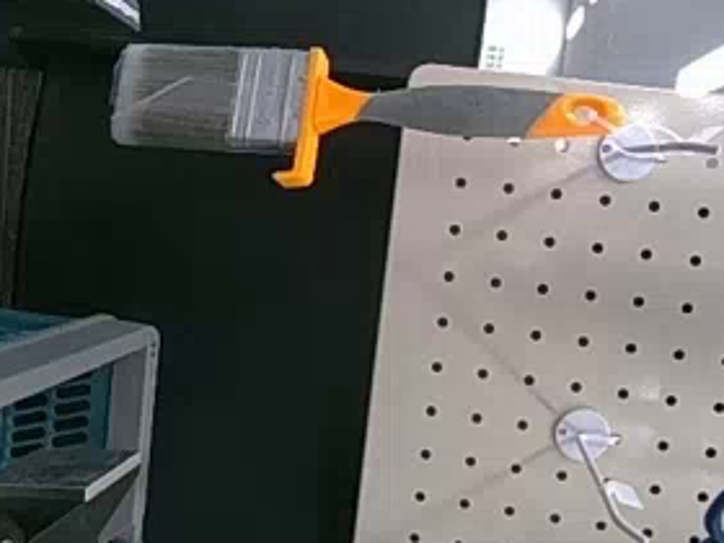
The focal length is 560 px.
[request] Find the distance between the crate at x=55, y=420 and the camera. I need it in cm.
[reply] Around 29.7 centimeters.
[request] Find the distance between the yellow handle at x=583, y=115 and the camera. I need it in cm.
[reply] Around 24.7 centimeters.
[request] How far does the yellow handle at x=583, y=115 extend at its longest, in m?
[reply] Around 0.036 meters.
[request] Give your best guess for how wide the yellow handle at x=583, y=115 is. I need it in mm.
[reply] Around 18 millimeters.
